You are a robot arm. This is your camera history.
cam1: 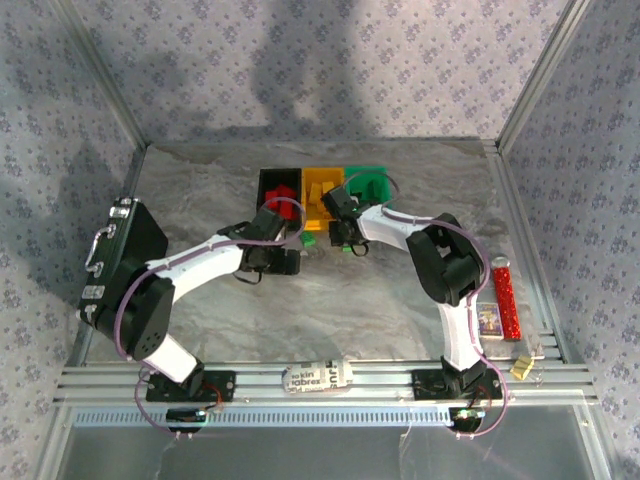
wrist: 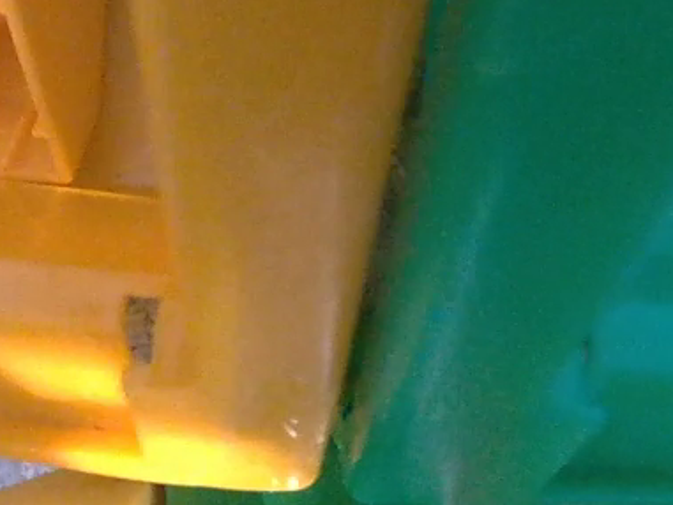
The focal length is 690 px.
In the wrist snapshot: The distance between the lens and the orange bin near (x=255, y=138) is 4.5 cm.
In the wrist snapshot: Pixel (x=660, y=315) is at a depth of 5.3 cm.
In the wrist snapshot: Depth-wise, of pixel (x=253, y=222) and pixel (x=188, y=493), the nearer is pixel (x=253, y=222).
